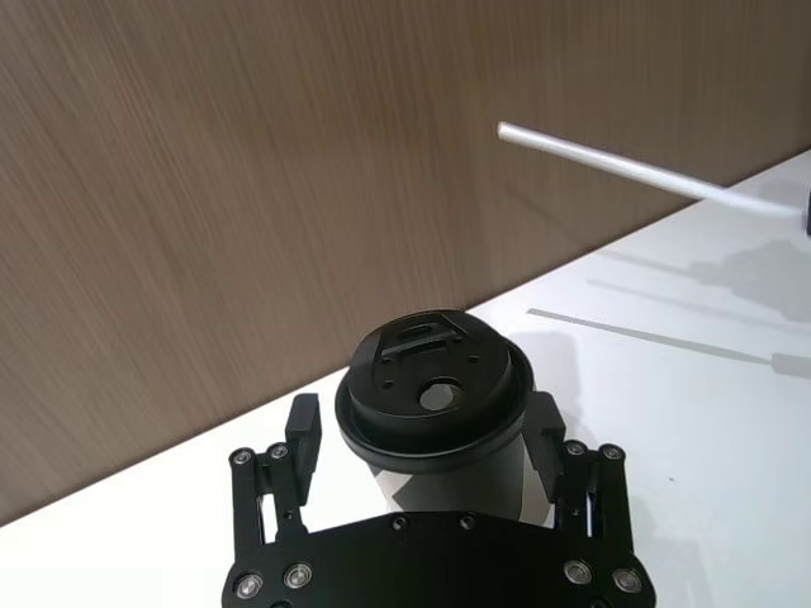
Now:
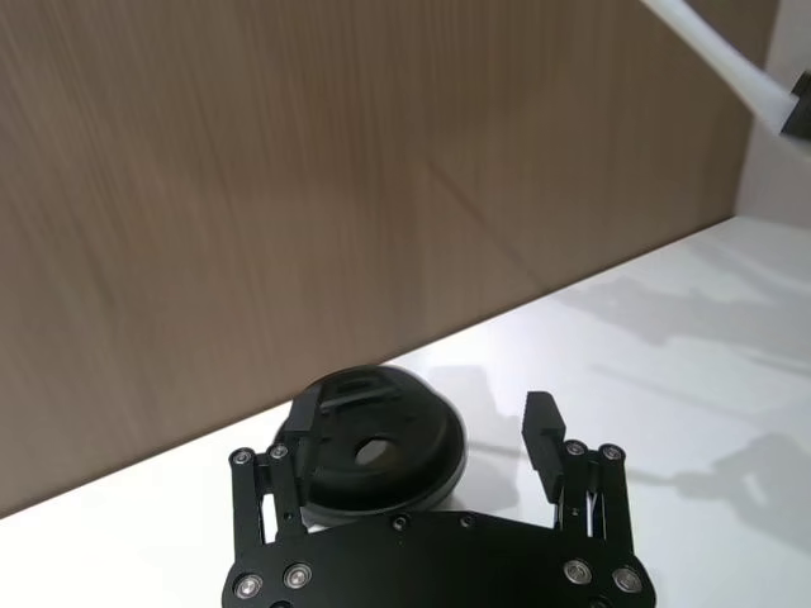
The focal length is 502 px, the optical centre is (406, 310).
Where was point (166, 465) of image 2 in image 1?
[246, 426]
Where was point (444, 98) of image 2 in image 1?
[494, 29]
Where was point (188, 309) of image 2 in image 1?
[252, 274]
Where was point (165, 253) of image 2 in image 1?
[225, 220]
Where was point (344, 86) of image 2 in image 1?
[386, 29]
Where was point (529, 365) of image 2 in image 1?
[604, 311]
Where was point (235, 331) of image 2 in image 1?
[299, 293]
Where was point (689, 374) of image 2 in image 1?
[792, 309]
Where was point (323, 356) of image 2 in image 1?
[388, 314]
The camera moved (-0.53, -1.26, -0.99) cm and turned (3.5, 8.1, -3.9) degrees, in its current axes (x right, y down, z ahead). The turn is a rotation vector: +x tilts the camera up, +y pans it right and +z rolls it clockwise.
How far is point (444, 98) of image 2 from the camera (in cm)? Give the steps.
In image 1: (494, 29)
Lens distortion: small
With the camera's turn undone = (494, 29) rotated by (-3.5, -8.1, 3.9) degrees = (438, 76)
Disparity in y = 76 − 98 = -22 px
Pixels from centre = 76 − 310 = -234 px
Depth = (focal length × move down − pixels from centre × move ahead) / disparity = (502 × (-1.26) − (-234) × (-0.99)) / (-22) = (-632.52 − 231.66) / (-22) = -864.18 / (-22) = 39.3 cm
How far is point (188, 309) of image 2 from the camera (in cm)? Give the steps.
In image 1: (252, 274)
Lens distortion: small
With the camera's turn undone = (252, 274) rotated by (-3.5, -8.1, 3.9) degrees = (173, 290)
Disparity in y = 290 − 309 = -19 px
Pixels from centre = 290 − 310 = -20 px
Depth = (focal length × move down − pixels from centre × move ahead) / disparity = (502 × (-1.26) − (-20) × (-0.99)) / (-19) = (-632.52 − 19.8) / (-19) = -652.32 / (-19) = 34.3 cm
